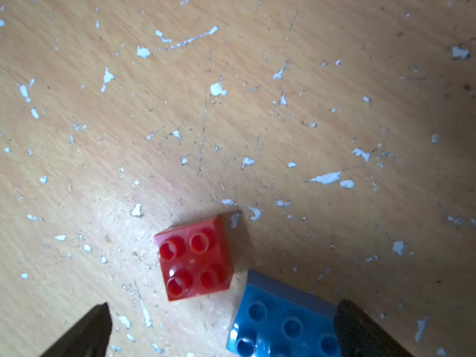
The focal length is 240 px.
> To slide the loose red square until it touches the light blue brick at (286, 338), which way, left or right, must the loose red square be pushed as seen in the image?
right
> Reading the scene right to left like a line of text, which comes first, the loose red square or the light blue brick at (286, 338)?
the light blue brick
